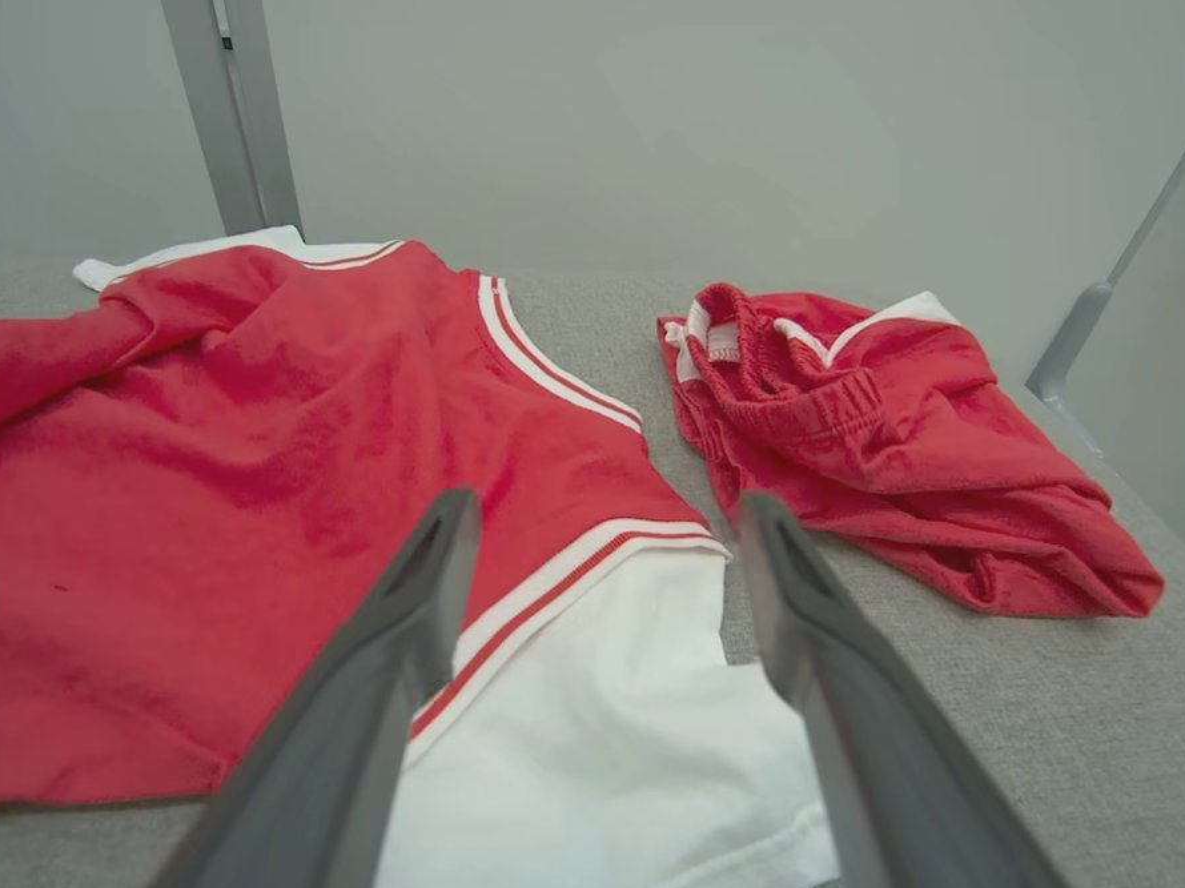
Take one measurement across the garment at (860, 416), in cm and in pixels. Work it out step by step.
Physical size ≈ 18.7 cm
Endpoints: (662, 345), (1109, 507)
Size in pixels = √((1109 − 662)² + (507 − 345)²) = 475 px
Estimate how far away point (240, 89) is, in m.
0.57
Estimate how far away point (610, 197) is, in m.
0.67
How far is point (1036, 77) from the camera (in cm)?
62.9
